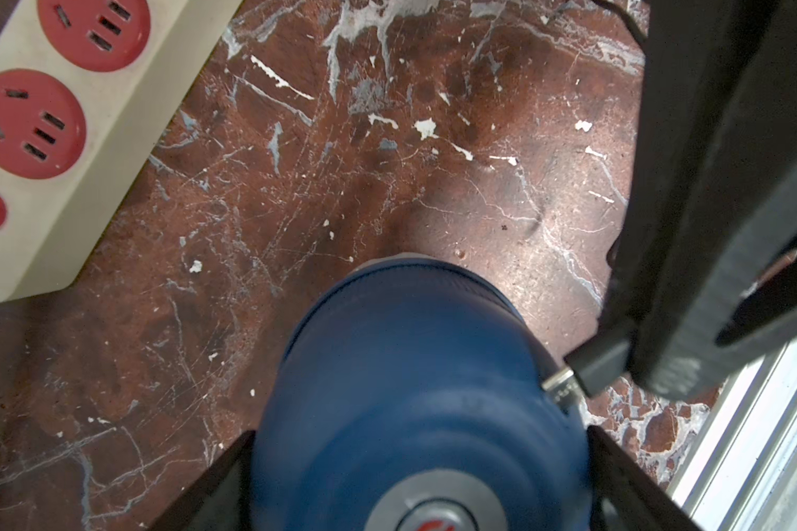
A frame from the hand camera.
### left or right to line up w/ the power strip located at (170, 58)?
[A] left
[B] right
A

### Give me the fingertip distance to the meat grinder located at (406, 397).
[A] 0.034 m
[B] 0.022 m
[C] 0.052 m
A

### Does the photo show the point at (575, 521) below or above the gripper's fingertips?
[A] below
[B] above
A

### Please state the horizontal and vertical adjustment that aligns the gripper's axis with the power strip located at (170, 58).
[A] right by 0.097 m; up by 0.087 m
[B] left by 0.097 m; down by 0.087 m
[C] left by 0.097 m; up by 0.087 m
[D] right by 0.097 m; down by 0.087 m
C

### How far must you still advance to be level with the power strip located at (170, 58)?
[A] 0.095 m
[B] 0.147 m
A

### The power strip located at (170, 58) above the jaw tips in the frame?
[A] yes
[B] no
A

